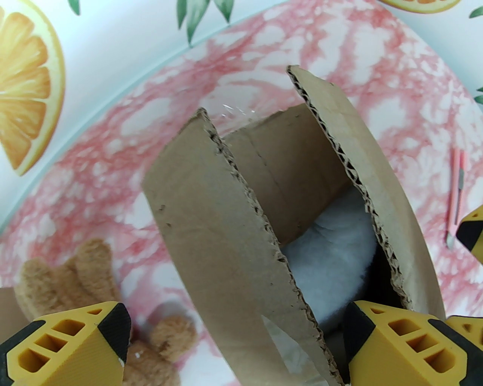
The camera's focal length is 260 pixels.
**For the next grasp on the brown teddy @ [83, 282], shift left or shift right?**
Left

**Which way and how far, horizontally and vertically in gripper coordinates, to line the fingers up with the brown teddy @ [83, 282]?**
Left: 15.7 cm, down: 10.7 cm

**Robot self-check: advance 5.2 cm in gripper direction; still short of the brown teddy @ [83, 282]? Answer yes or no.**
Yes

